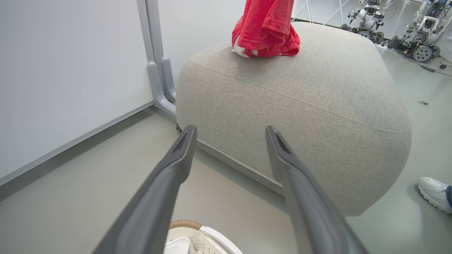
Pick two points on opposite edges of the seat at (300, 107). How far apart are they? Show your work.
True size: about 53.9 cm
Edge pixels: (183, 66), (410, 146)
Apparent size = sqrt((410 - 183)^2 + (146 - 66)^2) = 241 px
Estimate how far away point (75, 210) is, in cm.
45.1
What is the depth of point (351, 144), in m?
0.31
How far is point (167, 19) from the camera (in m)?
0.65
